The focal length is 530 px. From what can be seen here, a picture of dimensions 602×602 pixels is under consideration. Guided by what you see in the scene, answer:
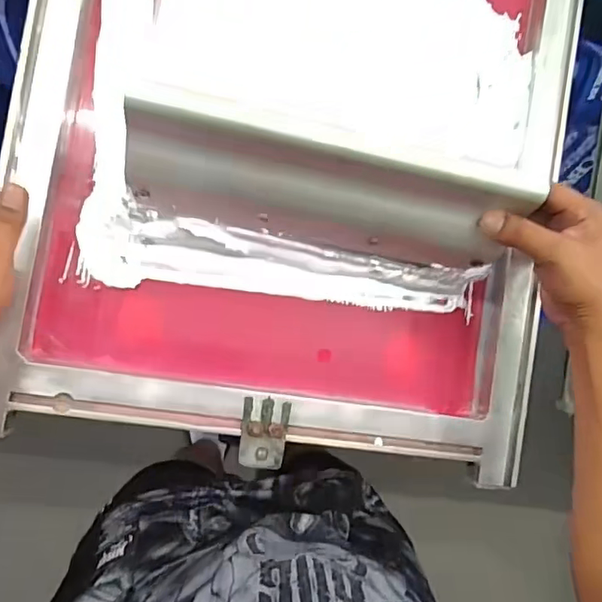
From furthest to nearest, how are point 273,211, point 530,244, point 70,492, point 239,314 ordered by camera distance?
point 70,492
point 239,314
point 273,211
point 530,244

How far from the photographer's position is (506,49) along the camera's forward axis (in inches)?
19.80

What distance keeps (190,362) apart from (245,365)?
4.9 centimetres

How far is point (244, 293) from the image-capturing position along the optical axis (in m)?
0.483

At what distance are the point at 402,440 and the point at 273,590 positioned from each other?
221mm

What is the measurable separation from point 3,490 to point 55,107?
894 mm

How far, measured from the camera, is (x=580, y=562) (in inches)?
14.10

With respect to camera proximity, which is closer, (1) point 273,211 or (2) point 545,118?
(1) point 273,211

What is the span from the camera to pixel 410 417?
1.560 feet

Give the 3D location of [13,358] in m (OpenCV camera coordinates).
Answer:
(-0.225, 0.045, 0.415)

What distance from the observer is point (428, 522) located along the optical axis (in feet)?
3.470

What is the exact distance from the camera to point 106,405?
0.434m

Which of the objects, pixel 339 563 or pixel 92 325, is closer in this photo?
pixel 339 563

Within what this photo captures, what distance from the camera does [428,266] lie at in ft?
1.516

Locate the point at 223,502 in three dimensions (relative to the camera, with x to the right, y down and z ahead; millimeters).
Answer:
(-76, 197, 519)

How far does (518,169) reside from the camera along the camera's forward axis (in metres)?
0.501

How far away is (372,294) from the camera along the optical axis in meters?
0.498

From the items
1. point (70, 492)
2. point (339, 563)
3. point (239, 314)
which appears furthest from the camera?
point (70, 492)

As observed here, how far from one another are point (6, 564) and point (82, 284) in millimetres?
840

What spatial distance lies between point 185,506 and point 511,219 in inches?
15.58

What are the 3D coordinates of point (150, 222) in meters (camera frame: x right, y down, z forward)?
(-0.124, -0.065, 0.438)

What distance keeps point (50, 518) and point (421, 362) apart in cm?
92.6
